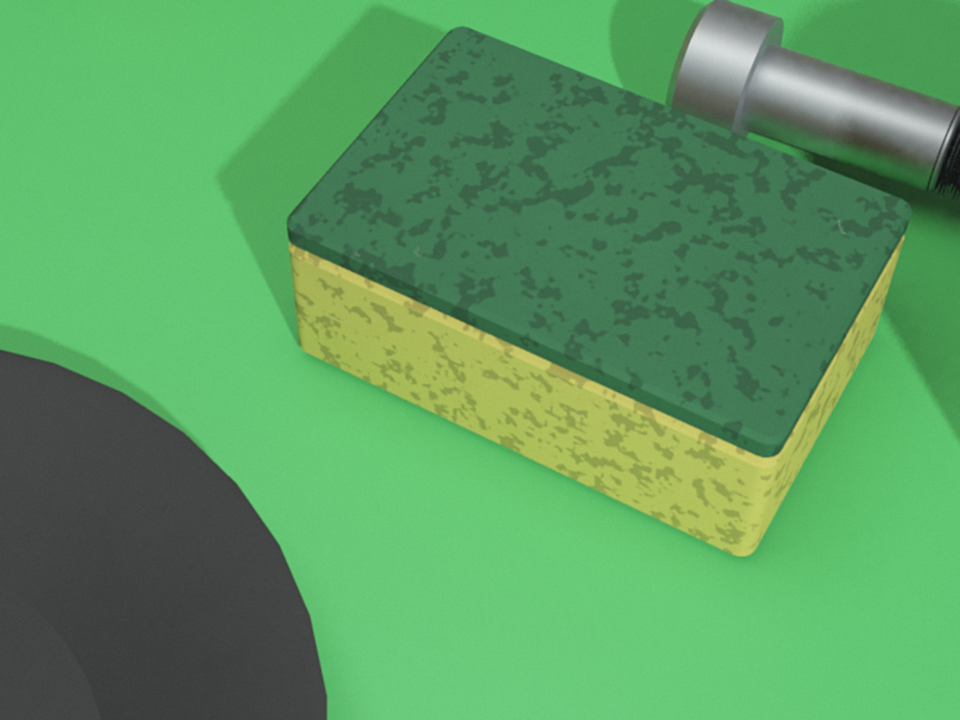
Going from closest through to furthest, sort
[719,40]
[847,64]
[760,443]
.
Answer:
[760,443]
[719,40]
[847,64]

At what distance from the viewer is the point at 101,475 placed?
0.319 metres

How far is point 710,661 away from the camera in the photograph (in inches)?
12.36

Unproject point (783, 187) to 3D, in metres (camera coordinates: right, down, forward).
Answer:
(0.058, -0.033, 0.332)

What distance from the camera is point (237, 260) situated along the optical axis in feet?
1.216

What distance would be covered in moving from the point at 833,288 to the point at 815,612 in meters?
0.060

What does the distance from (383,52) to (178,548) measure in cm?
15.0

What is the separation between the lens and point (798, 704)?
309 millimetres

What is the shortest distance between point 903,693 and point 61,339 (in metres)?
0.180

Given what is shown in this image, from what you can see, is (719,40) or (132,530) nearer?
(132,530)

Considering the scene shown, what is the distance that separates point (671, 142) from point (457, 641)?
4.13 inches

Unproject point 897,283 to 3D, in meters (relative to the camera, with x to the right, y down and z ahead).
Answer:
(0.089, -0.016, 0.370)

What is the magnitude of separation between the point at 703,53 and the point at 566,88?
4.0 centimetres

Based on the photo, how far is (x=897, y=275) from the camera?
0.371m

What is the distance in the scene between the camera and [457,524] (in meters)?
0.331

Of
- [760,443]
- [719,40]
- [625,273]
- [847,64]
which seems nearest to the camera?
[760,443]

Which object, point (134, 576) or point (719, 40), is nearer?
point (134, 576)

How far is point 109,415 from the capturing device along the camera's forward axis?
322 mm

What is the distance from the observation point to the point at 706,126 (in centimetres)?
34.2

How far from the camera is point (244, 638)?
29.7 centimetres

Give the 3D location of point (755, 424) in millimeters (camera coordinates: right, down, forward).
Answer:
(47, 11, 298)

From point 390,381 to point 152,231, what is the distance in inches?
2.72
